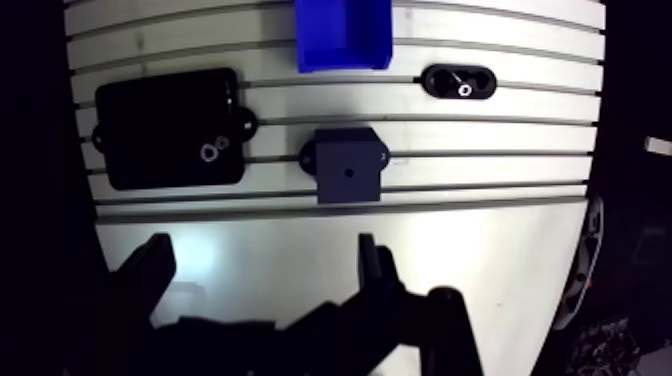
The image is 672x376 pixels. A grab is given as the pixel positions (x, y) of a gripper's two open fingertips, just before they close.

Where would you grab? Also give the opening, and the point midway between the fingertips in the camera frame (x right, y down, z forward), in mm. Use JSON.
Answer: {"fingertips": [[309, 165], [383, 162]], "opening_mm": 90, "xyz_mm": [17, -42, 465]}

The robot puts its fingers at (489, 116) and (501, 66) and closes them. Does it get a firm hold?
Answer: No

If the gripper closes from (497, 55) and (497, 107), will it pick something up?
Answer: No

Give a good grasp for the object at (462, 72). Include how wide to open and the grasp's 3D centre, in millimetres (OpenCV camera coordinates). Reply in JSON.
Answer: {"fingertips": [[467, 108], [469, 62]], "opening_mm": 59, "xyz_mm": [173, -143, 450]}

